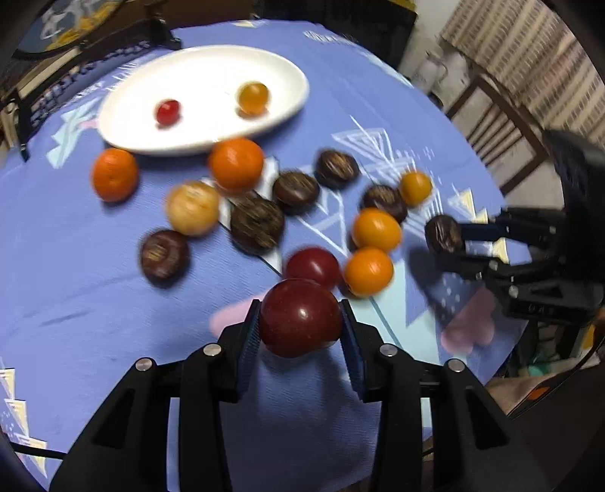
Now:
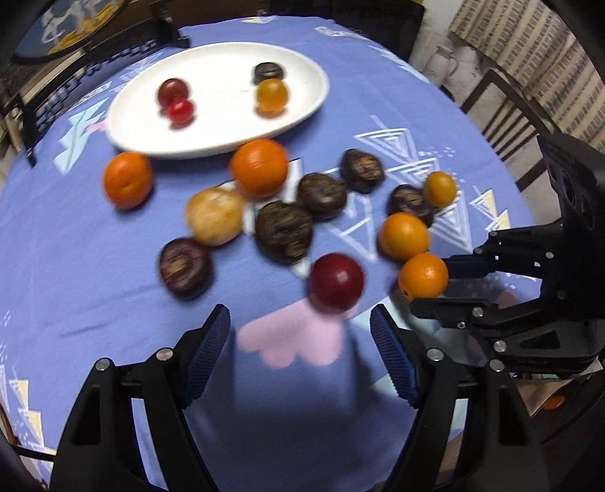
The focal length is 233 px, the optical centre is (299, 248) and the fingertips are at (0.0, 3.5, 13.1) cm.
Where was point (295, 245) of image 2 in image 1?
[264, 236]
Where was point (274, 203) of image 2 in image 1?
[247, 197]
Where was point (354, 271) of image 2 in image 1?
[326, 264]
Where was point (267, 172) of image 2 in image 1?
[243, 169]
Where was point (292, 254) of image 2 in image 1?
[262, 245]
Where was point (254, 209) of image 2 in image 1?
[229, 203]
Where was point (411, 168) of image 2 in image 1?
[387, 168]
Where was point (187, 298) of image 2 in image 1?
[163, 286]
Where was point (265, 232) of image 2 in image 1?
[238, 224]
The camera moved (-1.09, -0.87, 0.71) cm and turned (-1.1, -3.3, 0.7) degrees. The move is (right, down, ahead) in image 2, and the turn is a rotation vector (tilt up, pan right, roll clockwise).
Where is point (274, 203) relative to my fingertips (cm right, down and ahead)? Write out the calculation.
Same point in image 1: (247, 197)
Lens distortion: too large to triangulate
Depth by eye ~ 15.7 cm
Right of the camera = (x - centre x) * depth / focal length = (274 - 299) * 15.7 / 233 = -1.7 cm
Down from the camera = (y - centre y) * depth / focal length = (203 - 248) * 15.7 / 233 = -3.0 cm
Offset = (right, down, depth) - fingertips = (-1.7, -3.0, 15.7) - (0.0, 3.5, 13.1) = (-1.7, -6.5, 2.6) cm
Would closing now pinch that exact spot? no
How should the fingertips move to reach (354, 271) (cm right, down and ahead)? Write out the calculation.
Same point in image 1: (326, 264)
Lens distortion: too large to triangulate
Depth by eye ~ 13.4 cm
Right of the camera = (x - centre x) * depth / focal length = (354 - 299) * 13.4 / 233 = 3.2 cm
Down from the camera = (y - centre y) * depth / focal length = (271 - 248) * 13.4 / 233 = 1.3 cm
Offset = (right, down, depth) - fingertips = (3.2, 1.3, 13.4) - (0.0, 3.5, 13.1) = (3.2, -2.2, 0.3) cm
Would closing now pinch that exact spot? no
